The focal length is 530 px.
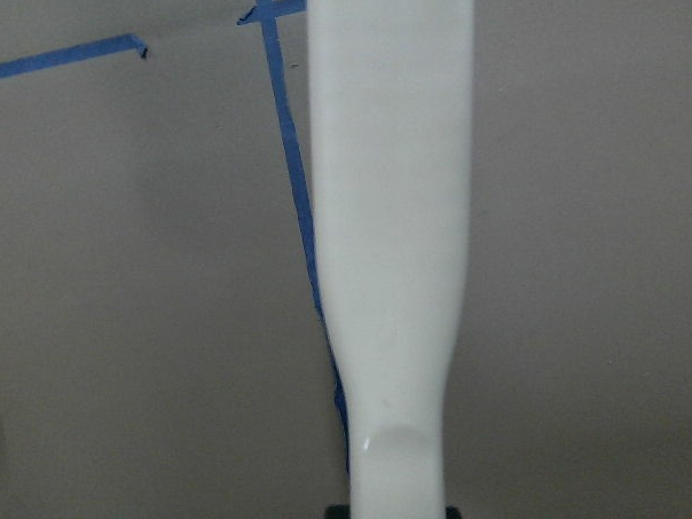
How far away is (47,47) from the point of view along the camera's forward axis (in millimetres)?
344

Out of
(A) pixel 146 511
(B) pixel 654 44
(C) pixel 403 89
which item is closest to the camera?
(C) pixel 403 89

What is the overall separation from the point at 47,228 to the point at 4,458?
16.5 centimetres

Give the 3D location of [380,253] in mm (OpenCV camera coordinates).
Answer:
(8, -1, 123)

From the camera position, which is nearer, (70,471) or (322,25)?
(322,25)

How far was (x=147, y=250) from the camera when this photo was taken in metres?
0.35

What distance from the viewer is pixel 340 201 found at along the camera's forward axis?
0.12m

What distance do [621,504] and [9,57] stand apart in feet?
1.65

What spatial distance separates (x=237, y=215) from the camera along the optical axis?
0.35 m

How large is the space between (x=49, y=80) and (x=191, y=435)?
0.26 metres

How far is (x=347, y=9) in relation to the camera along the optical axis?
118 millimetres

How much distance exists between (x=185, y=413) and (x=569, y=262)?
0.28 meters

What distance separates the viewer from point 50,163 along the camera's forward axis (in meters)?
0.35

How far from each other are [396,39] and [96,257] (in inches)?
11.88

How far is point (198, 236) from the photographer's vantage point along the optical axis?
35.2 cm

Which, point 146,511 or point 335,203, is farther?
point 146,511

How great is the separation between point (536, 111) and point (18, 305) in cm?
36.7

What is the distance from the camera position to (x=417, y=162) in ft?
0.40

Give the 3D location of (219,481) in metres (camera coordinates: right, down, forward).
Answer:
(-0.087, 0.152, 0.365)

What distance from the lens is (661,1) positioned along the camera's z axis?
0.33 meters

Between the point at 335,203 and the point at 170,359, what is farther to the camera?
the point at 170,359

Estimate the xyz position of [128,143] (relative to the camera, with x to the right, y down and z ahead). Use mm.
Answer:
(-143, -76, 348)

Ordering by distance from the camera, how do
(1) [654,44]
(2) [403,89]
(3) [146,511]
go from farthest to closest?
(3) [146,511] > (1) [654,44] > (2) [403,89]
